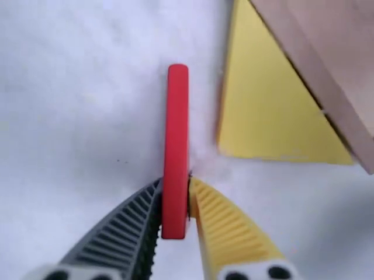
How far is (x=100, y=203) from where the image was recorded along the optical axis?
0.153 meters

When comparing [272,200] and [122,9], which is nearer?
[122,9]

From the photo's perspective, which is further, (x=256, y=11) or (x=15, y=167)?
(x=15, y=167)

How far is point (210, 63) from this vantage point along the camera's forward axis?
113mm

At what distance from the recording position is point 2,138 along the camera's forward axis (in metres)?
0.133

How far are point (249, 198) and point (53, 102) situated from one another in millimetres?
113

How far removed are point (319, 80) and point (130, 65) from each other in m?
0.082

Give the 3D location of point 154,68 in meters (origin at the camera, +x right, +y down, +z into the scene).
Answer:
(-0.014, -0.031, 0.115)

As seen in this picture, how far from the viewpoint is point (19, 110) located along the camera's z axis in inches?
4.95

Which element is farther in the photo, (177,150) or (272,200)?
(272,200)

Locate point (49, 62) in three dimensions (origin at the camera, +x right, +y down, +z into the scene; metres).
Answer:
(-0.059, -0.034, 0.115)

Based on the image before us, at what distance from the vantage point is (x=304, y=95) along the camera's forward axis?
11.6cm

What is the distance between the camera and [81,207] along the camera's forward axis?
154 mm

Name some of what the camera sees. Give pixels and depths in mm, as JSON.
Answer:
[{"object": "yellow triangle", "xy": [266, 111], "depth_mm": 118}]

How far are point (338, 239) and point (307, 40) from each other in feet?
0.404

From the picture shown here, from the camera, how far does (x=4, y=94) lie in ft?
0.400

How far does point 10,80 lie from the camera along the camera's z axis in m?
0.119

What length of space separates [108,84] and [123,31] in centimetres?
2.4
